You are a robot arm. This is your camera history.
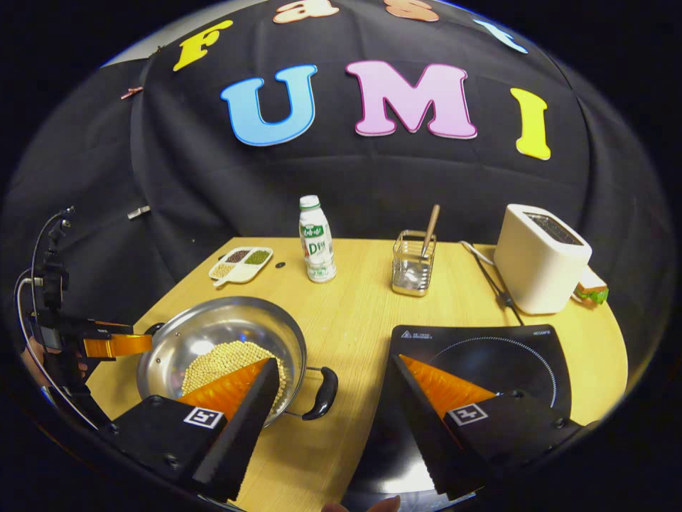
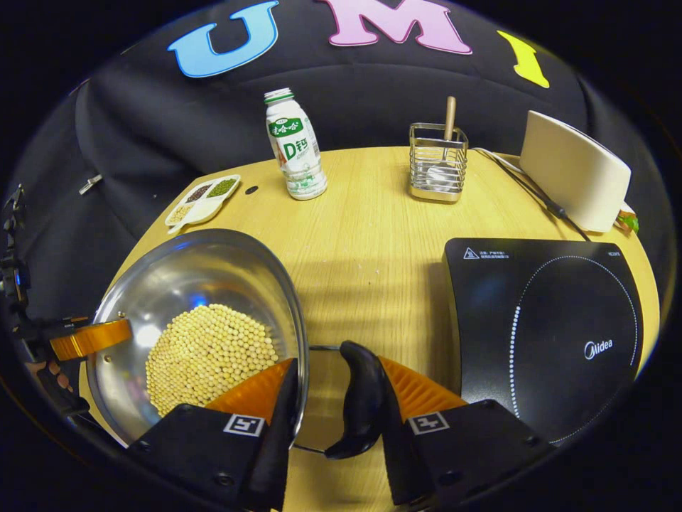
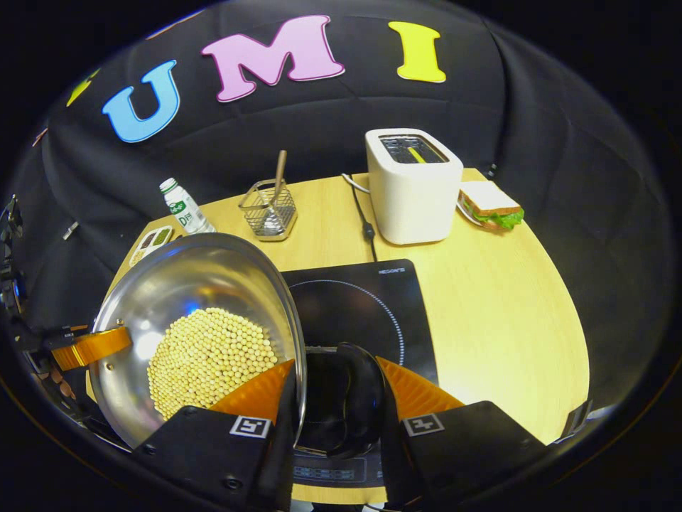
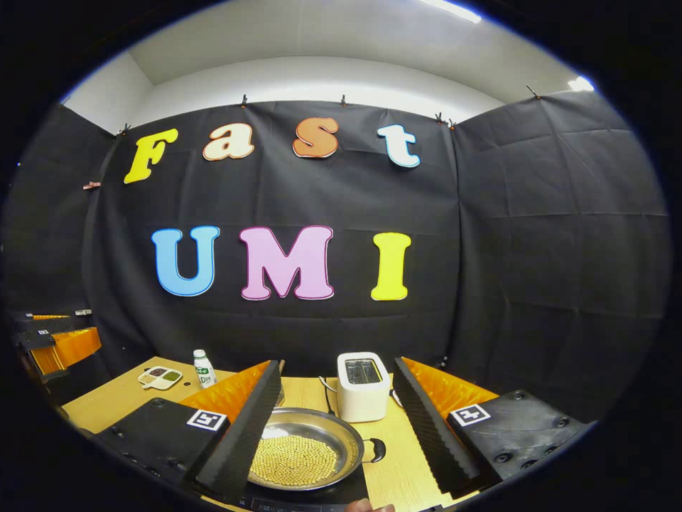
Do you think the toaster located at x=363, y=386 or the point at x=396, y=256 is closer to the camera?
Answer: the toaster located at x=363, y=386
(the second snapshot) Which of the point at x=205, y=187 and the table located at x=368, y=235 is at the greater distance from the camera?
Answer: the point at x=205, y=187
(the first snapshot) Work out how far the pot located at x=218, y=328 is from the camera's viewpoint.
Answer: 33.3 cm
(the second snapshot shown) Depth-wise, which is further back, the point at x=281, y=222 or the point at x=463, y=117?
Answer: the point at x=463, y=117
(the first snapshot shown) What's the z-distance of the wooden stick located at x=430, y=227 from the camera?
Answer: 45.1 cm
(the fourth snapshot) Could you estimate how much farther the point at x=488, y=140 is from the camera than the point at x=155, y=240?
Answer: 14.4 cm
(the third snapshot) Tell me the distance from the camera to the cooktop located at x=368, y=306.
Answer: 27.5 cm
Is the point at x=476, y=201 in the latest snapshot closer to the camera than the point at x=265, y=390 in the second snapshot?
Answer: no
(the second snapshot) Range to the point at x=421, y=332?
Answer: 18.1 cm
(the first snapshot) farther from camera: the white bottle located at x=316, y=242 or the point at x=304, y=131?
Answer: the point at x=304, y=131
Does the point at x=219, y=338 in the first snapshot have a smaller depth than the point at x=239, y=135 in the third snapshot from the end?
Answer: yes
